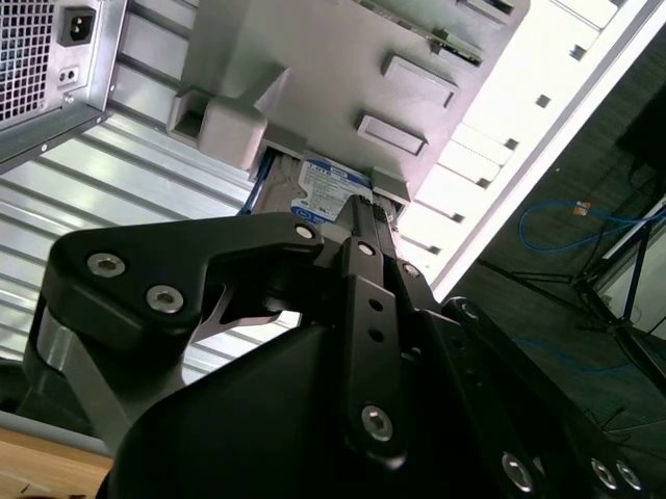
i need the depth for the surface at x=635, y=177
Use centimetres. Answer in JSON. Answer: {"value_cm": 120.6}
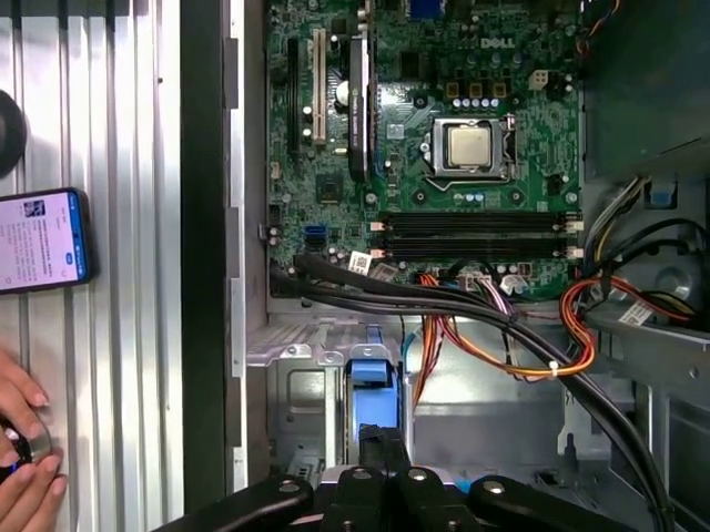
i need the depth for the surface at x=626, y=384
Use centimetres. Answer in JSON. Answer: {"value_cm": 34.7}
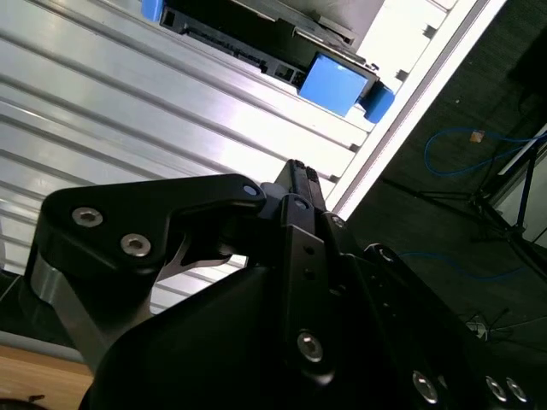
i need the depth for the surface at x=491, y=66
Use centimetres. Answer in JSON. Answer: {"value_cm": 108.1}
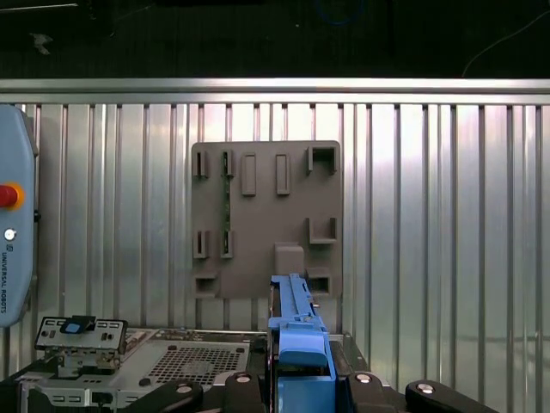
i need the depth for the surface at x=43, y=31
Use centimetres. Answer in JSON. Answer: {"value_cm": 130.1}
